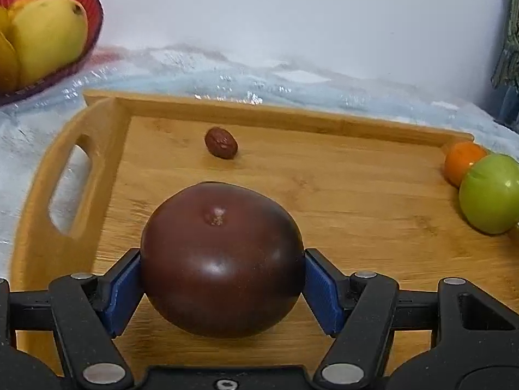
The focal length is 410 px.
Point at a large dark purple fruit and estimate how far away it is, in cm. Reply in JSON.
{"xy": [223, 258], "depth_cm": 12.4}
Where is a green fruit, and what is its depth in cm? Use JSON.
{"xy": [494, 191], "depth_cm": 24.4}
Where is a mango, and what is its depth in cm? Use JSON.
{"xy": [50, 37], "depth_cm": 33.9}
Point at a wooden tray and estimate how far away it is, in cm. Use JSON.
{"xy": [338, 124], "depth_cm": 35.3}
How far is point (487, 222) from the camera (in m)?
0.251
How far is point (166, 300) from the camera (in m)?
0.127
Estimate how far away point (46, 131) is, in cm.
31.3
